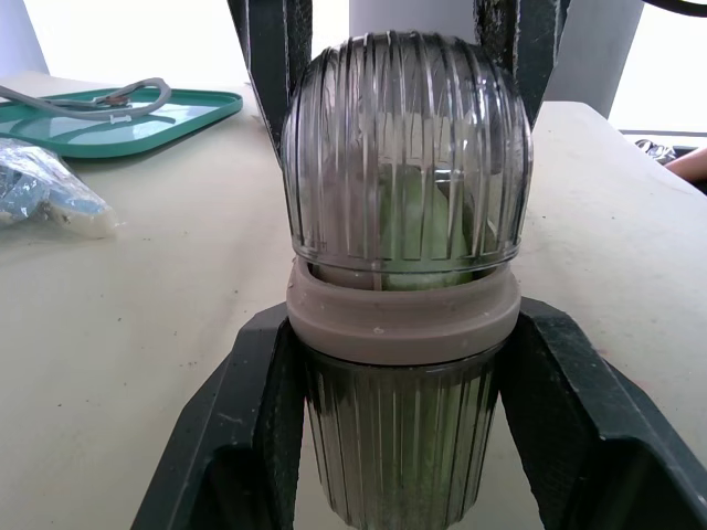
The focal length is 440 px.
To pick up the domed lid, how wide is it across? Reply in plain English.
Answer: From the image, the width of the domed lid is estimated at 0.041m.
